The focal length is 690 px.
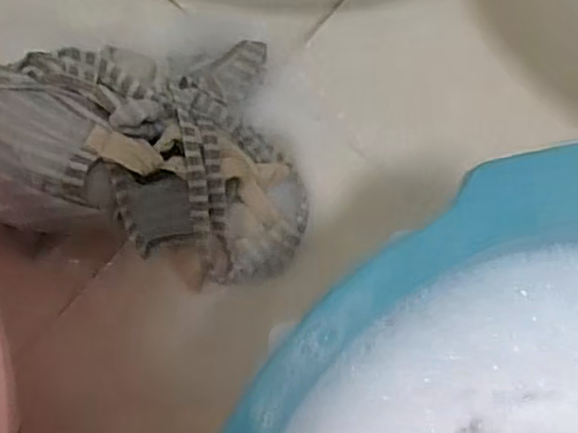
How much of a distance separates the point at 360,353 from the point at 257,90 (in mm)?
252

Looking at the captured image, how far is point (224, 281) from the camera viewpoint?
1.463 ft

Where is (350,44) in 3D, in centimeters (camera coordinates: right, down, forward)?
(4.6, -12.8, 51.9)

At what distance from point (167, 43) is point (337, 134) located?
0.139 metres

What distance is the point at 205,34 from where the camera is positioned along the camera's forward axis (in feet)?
1.637

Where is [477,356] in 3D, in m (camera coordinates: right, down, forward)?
(0.084, 0.063, 0.308)

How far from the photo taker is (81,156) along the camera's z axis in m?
0.396

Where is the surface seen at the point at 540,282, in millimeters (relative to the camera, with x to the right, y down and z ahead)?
(111, 29, 308)

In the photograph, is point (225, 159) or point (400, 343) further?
point (225, 159)

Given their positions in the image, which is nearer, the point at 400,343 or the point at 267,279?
the point at 400,343

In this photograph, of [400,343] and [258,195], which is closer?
[400,343]

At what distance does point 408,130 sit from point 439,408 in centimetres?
25.3

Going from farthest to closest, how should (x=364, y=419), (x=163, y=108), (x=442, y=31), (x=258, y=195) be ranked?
(x=442, y=31)
(x=258, y=195)
(x=163, y=108)
(x=364, y=419)

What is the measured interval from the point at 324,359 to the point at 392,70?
30.3 cm

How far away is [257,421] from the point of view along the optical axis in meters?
0.264

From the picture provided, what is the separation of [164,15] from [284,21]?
0.089 m

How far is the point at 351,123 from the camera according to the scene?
0.504 meters

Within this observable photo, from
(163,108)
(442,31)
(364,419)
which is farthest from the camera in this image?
(442,31)

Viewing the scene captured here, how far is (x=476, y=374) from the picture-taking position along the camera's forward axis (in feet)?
1.010

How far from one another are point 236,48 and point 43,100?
0.455 feet

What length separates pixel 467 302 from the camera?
30.5 cm

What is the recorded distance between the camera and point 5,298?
42.3cm

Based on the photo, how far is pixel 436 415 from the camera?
0.303m
